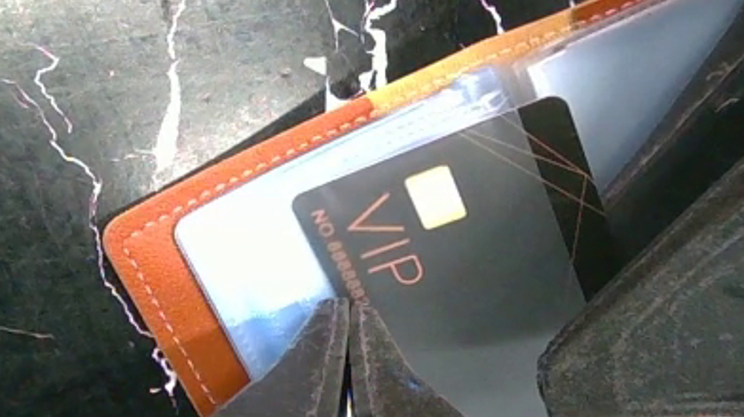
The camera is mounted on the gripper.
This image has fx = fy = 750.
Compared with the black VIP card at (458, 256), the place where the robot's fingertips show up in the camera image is lower.
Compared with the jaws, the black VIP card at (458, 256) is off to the right.
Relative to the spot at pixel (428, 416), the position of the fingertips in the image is higher.
